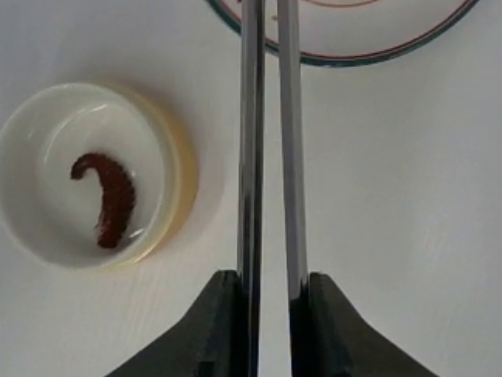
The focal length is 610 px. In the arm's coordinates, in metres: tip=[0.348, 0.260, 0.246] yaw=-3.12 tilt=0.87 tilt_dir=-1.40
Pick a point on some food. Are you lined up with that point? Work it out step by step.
Food: pixel (116, 185)
Where the gripper would land if it went straight down: (345, 232)
Offset right in the picture ≈ -0.138 m
Offset up in the picture ≈ 0.031 m
Picture right, in the arm's axes = (cos(yaw), sin(yaw)) = (cos(-3.12), sin(-3.12)) = (-1.000, -0.022)
Picture up, in the arm's axes = (-sin(yaw), cos(yaw)) = (0.022, -1.000)
Move = offset right × picture right + offset up × picture up = -0.138 × (-1.000, -0.022) + 0.031 × (0.022, -1.000) = (0.139, -0.028) m
New position = tip + move = (0.348, 0.260) + (0.139, -0.028) = (0.487, 0.232) m
Length of the move = √(0.139² + (-0.028)²) = 0.142 m
Lined up (within 0.02 m)? 0.142 ≥ 0.02, so no
